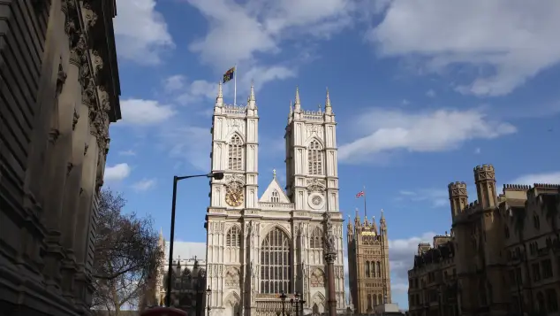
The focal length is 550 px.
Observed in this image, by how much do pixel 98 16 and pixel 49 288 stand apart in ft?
33.6

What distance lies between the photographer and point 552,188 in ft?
185

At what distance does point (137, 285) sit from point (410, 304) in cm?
4140

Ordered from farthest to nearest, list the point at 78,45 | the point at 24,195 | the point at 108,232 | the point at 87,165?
1. the point at 108,232
2. the point at 87,165
3. the point at 78,45
4. the point at 24,195

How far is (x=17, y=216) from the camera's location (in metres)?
10.9

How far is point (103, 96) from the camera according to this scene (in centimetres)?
2509

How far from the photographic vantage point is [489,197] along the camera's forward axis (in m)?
55.4

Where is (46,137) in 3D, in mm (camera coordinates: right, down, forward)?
(-5511, -479, 12906)

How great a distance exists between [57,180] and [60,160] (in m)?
0.71

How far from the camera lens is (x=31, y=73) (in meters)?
11.6

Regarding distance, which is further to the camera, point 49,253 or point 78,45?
point 78,45

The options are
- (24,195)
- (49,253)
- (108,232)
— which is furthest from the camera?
(108,232)

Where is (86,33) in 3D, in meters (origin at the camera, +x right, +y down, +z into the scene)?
(-6.57, -4.22, 18.55)

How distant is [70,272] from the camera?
18062 mm

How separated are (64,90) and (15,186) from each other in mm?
6793

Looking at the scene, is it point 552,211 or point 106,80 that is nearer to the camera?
point 106,80

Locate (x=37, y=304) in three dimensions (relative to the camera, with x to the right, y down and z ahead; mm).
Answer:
(-5221, 3157, 11781)

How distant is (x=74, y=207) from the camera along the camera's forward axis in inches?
727

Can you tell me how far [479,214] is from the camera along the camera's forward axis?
56.4m

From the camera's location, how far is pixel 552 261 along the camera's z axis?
149 ft

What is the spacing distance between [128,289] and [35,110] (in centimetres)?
4888

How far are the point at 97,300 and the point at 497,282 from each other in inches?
1487
